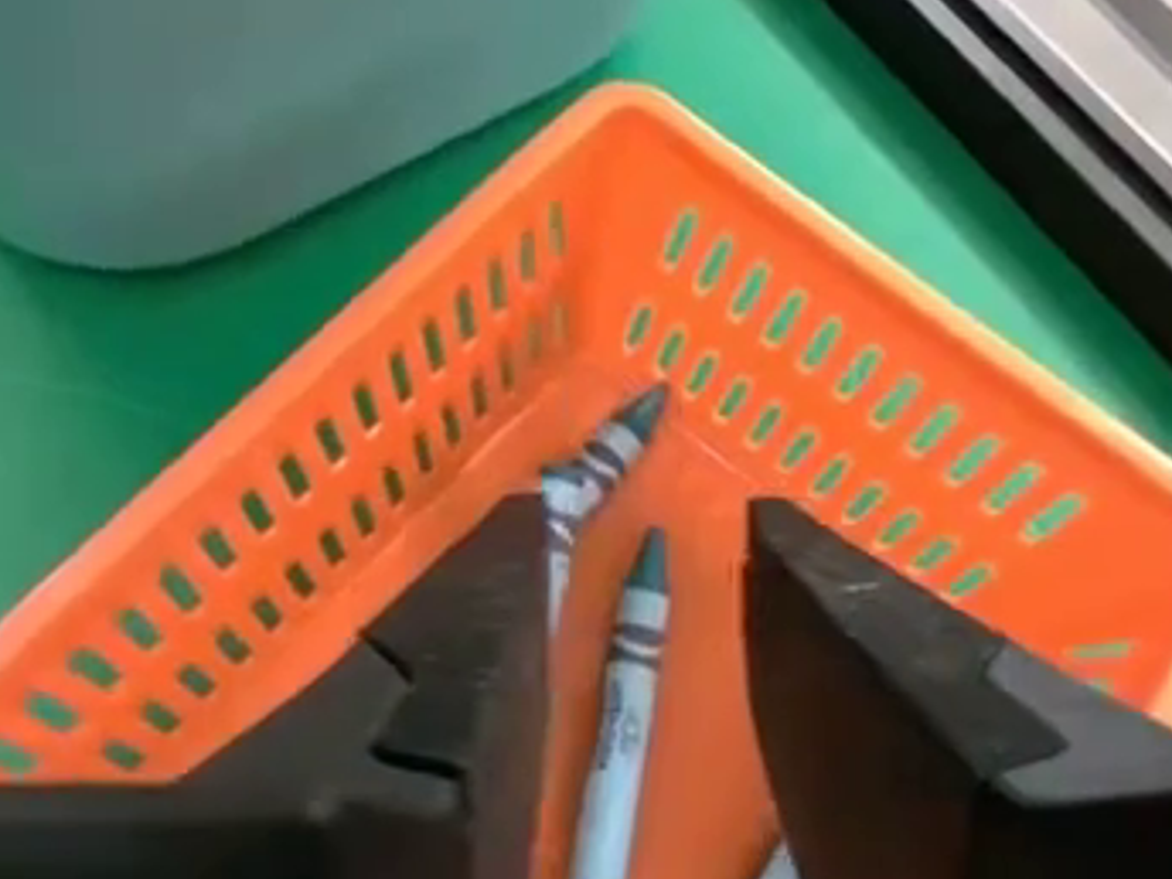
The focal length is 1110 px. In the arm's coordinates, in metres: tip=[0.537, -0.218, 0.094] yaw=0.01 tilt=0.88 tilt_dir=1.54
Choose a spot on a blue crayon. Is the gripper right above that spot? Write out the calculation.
Blue crayon: at (642, 618)
Spot straight below the gripper: (609, 725)
Error right in the image ≈ 0.006 m
Error up in the image ≈ 0.017 m
Image right, in the arm's axes = (cos(yaw), sin(yaw)) = (cos(0.01), sin(0.01)) = (1.000, 0.010)
Image up, in the arm's axes = (-sin(yaw), cos(yaw)) = (-0.010, 1.000)
Move = error right * image right + error up * image up = 0.006 * (1.000, 0.010) + 0.017 * (-0.010, 1.000) = (0.006, 0.017) m
Goal = tip + move = (0.537, -0.218) + (0.006, 0.017) = (0.543, -0.201) m
Distance to move = sqrt(0.006^2 + 0.017^2) = 0.018 m
Lined up (within 0.02 m)? 0.018 < 0.02, so yes
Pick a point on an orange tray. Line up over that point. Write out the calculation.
Orange tray: at (631, 264)
Spot straight below the gripper: (609, 725)
Error right in the image ≈ 0.003 m
Error up in the image ≈ 0.071 m
Image right, in the arm's axes = (cos(yaw), sin(yaw)) = (cos(0.01), sin(0.01)) = (1.000, 0.010)
Image up, in the arm's axes = (-sin(yaw), cos(yaw)) = (-0.010, 1.000)
Move = error right * image right + error up * image up = 0.003 * (1.000, 0.010) + 0.071 * (-0.010, 1.000) = (0.002, 0.071) m
Goal = tip + move = (0.537, -0.218) + (0.002, 0.071) = (0.539, -0.147) m
Distance to move = sqrt(0.002^2 + 0.071^2) = 0.071 m
Lined up already (within 0.02 m)? 0.071 >= 0.02, so no
